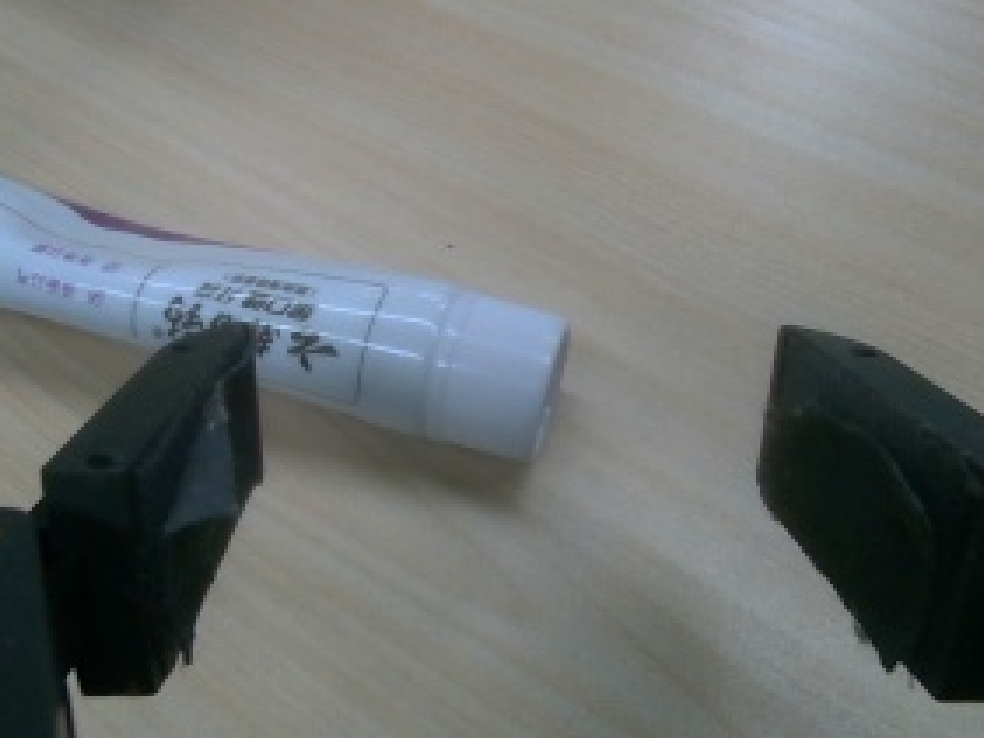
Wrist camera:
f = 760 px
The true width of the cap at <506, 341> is 21 mm.
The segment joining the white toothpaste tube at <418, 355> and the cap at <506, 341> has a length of 15 mm.
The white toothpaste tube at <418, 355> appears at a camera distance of 131 mm.
